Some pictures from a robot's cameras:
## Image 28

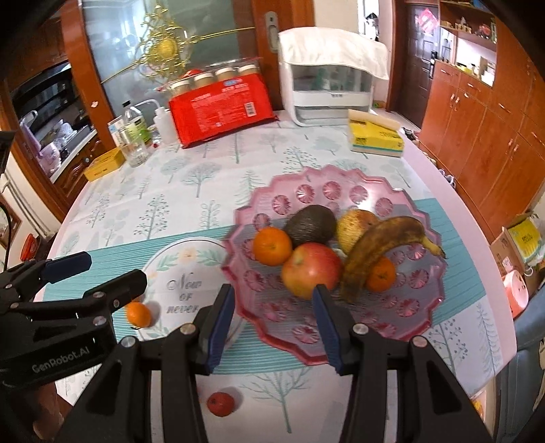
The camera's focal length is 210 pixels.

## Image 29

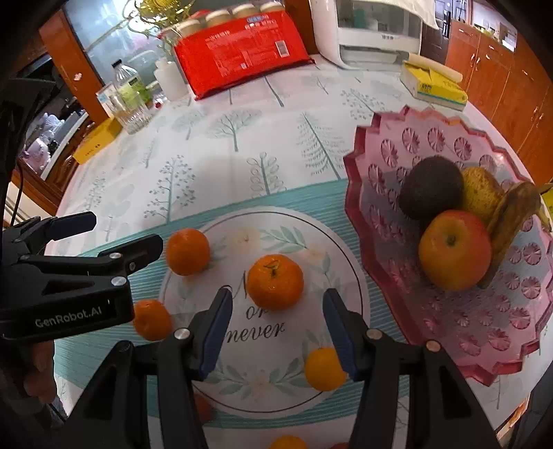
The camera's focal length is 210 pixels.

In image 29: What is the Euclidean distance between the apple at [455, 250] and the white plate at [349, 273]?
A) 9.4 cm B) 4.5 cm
A
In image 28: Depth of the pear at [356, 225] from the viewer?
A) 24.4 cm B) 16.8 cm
A
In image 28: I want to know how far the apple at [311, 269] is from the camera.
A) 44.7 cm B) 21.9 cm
B
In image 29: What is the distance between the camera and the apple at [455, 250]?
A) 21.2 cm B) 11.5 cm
B
